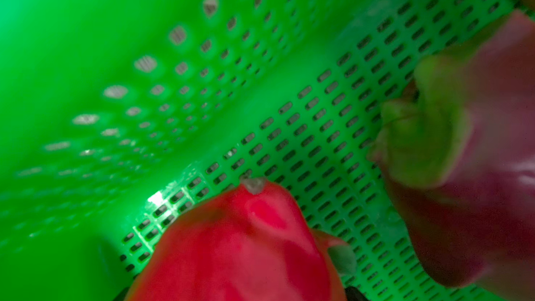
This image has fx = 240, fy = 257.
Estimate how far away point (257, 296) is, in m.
0.062
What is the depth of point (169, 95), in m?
0.069
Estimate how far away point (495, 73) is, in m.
0.062
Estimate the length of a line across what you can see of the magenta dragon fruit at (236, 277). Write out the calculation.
Real size ≈ 6.3 cm
Opposite edges: (138, 277), (339, 277)
Size in pixels = 339 − 138 = 201 px
